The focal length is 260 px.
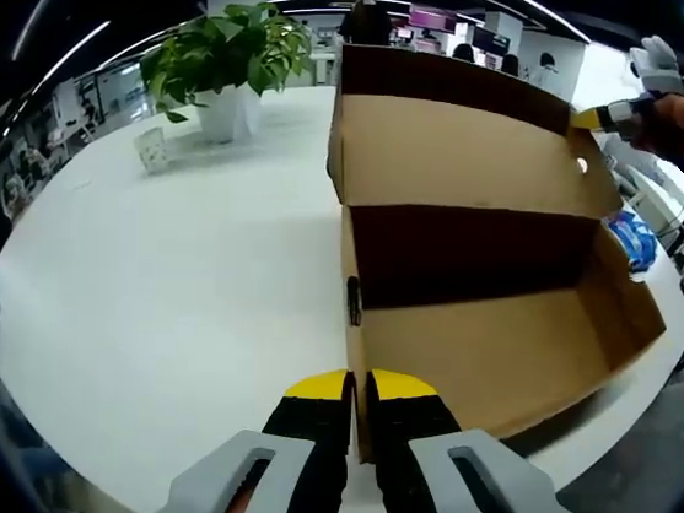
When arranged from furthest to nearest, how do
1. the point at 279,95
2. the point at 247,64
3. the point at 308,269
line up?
the point at 279,95 > the point at 247,64 > the point at 308,269

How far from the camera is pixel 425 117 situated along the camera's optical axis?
199 millimetres

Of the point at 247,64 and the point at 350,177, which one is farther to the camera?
the point at 247,64

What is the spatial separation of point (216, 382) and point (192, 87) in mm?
473

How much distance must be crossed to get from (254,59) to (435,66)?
300mm

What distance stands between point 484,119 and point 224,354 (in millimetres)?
322

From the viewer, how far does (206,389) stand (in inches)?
6.57

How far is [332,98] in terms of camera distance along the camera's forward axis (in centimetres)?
71.9

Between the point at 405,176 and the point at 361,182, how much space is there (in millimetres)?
32

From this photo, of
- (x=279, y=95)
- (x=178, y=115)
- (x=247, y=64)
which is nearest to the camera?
(x=247, y=64)

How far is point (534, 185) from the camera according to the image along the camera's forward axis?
17.5 centimetres

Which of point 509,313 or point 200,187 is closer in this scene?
point 509,313

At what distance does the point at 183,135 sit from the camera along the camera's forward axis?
0.551 m

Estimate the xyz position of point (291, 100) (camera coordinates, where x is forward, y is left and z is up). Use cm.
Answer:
(72.1, 17.2, 50.5)

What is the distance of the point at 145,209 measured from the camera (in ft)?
1.082

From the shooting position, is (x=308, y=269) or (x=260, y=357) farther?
(x=308, y=269)

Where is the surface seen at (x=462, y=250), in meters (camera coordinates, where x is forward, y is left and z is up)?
(0.185, -0.093, 0.004)

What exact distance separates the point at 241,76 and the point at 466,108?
38.6cm

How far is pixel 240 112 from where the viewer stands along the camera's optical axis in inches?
17.06

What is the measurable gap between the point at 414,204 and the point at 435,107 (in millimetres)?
124

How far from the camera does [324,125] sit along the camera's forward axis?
0.527m

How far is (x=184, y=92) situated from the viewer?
39.0 centimetres

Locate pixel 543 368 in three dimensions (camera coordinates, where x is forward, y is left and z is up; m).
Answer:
(0.150, -0.163, -0.094)
